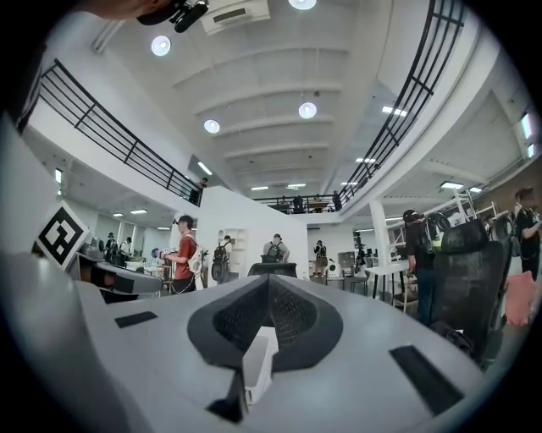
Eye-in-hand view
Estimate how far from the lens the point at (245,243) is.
Approx. 3.946 metres.

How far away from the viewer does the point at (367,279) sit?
Approx. 2.260 metres.

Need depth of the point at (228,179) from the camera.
Approx. 7.218 metres.

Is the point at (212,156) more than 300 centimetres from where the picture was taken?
Yep.

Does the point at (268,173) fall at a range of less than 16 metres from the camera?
Yep.

